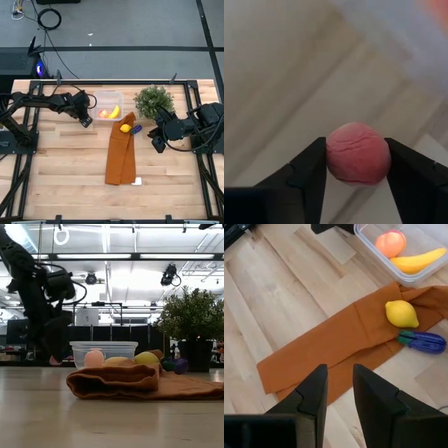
Is the yellow lemon at <402, 313> at a distance of less than 50 cm from the tips of the gripper fingers? Write 1 for yes and 0 for no. -> 1
